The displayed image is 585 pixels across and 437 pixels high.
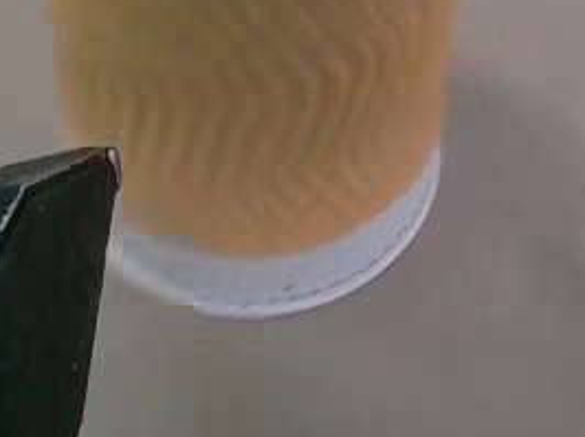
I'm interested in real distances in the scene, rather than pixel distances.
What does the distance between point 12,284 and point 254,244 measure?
0.273ft

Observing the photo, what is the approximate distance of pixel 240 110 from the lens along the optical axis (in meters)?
0.122

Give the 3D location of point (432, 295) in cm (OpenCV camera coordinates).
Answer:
(2.5, 1.3, 15.6)

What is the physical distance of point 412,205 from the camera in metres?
0.165

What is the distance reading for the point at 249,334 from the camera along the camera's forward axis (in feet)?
0.492

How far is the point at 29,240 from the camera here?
0.073 m

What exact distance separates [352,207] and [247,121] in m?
0.037

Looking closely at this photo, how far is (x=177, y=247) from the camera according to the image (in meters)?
0.152

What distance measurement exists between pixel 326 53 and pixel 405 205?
5.4 cm

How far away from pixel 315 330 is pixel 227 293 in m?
0.016

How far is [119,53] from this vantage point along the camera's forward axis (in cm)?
11.9

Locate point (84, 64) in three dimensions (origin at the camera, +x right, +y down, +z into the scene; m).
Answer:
(-0.030, -0.022, 0.125)

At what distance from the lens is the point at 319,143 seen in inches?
5.22

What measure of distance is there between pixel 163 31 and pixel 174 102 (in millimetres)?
12

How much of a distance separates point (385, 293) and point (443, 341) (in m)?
0.013

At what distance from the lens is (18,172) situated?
8.5 centimetres

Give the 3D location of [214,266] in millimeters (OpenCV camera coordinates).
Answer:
(-14, 8, 154)

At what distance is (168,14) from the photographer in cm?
11.0
